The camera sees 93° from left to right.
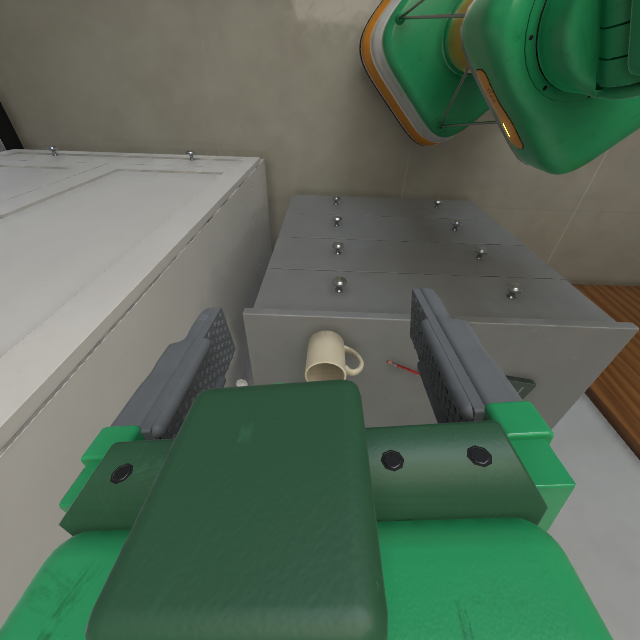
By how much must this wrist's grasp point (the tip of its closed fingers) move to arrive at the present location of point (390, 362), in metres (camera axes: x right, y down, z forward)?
(0.158, 0.094, 0.518)

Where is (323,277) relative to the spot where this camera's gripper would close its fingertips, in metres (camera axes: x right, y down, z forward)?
(0.010, -0.107, 0.600)

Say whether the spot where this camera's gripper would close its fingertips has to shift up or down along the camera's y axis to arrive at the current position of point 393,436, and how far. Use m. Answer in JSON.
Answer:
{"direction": "down", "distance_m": 0.026}

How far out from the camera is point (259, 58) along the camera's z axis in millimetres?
1094

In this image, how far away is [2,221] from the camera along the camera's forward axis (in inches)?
25.36

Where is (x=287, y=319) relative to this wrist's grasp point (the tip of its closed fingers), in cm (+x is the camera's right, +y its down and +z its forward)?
(-6.5, -0.1, 46.0)

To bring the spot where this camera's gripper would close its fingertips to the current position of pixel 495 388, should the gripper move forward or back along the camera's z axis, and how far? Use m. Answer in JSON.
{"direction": "back", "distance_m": 0.070}

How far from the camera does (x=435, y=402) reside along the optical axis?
11.6cm

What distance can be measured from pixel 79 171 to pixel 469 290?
1216 mm

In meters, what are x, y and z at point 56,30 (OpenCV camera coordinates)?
(-0.925, -1.016, 1.064)

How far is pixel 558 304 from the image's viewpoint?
68.9cm

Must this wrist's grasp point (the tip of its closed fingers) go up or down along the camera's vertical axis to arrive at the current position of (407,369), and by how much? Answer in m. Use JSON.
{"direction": "down", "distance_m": 0.112}

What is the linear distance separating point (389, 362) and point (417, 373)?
0.251 feet

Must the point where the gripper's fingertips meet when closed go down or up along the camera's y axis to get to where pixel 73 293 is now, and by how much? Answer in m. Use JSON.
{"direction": "up", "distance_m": 0.039}

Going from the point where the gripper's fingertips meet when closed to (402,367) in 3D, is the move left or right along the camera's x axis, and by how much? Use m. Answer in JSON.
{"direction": "right", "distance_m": 0.187}

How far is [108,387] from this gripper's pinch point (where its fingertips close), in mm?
369

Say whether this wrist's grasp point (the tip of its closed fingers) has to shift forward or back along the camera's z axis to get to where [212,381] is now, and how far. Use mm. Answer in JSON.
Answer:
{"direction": "back", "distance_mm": 21}

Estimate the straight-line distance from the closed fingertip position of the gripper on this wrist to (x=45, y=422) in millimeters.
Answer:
326

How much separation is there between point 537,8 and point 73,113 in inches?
61.84

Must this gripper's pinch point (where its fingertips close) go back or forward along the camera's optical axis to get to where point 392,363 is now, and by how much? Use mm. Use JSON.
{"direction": "forward", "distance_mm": 519}
